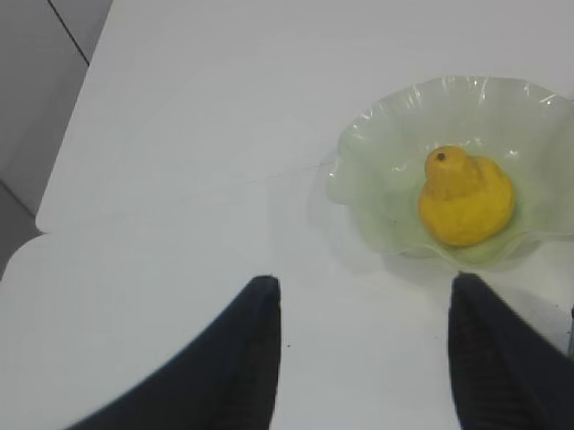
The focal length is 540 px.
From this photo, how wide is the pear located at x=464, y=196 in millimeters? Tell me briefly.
Maybe 70 mm.

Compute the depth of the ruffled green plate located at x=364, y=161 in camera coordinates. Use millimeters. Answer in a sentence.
The ruffled green plate located at x=364, y=161 sits about 487 mm away.

